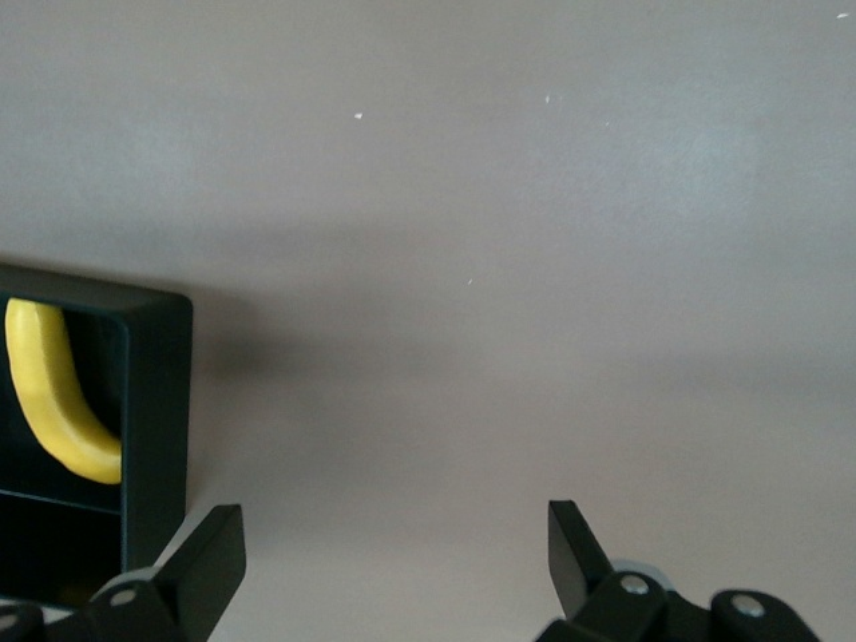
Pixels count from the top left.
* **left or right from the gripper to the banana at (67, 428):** Left
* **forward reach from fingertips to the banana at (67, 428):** 0.253 m
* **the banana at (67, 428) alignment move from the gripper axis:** Left by 0.284 m and down by 0.056 m
